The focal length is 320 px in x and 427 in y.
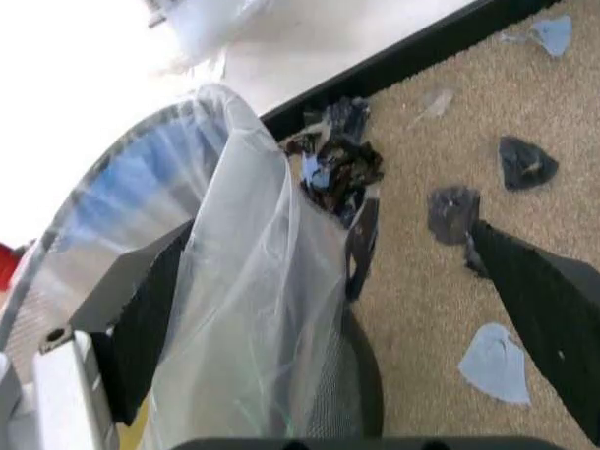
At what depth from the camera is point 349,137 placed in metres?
0.484

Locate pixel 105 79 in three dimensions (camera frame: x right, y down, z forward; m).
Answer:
(-0.283, -0.160, 0.459)

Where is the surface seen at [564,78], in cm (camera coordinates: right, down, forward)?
(32.0, -13.4, 37.7)

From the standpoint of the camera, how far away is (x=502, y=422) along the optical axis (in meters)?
0.292

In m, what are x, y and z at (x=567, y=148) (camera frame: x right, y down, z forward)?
(0.299, -0.064, 0.348)

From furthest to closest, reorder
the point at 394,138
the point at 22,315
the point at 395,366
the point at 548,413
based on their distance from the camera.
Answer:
1. the point at 394,138
2. the point at 395,366
3. the point at 548,413
4. the point at 22,315

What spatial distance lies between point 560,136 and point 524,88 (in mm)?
66

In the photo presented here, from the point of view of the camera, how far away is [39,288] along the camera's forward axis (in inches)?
8.81

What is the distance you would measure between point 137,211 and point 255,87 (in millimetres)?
301

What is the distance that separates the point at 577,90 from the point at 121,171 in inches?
19.05

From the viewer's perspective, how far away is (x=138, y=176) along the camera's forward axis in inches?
9.15

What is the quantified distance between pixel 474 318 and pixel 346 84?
302 mm

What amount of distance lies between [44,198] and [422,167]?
0.713m

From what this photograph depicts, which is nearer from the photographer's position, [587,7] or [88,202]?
[88,202]

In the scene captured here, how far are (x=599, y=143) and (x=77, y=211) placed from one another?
1.645ft

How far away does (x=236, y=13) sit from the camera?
31.9cm

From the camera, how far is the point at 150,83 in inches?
18.32

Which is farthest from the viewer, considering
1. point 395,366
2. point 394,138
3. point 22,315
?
point 394,138

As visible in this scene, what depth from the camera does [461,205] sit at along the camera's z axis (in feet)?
1.249

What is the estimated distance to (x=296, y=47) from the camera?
449mm

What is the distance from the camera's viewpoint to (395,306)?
377mm

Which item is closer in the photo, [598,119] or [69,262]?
[69,262]

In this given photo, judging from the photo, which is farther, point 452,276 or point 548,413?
point 452,276
